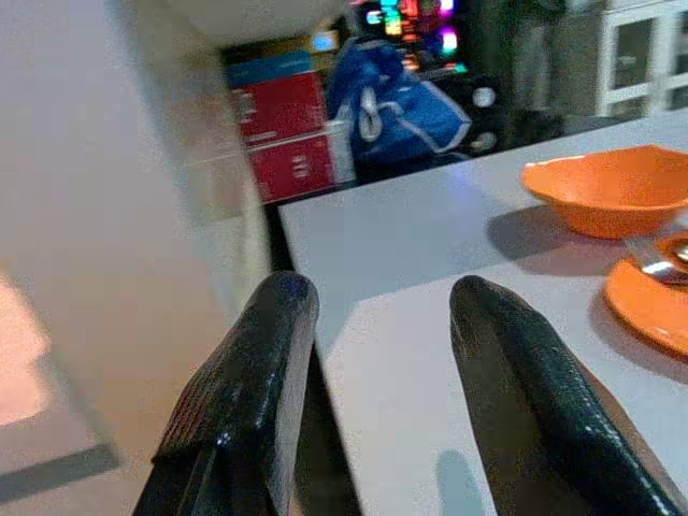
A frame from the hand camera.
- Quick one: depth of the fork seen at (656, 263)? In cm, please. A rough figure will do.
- 37 cm.
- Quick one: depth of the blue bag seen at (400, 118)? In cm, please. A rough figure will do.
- 87 cm.
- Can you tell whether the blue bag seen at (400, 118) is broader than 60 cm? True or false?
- False.
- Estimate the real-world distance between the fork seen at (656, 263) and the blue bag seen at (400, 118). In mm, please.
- Around 594 mm.
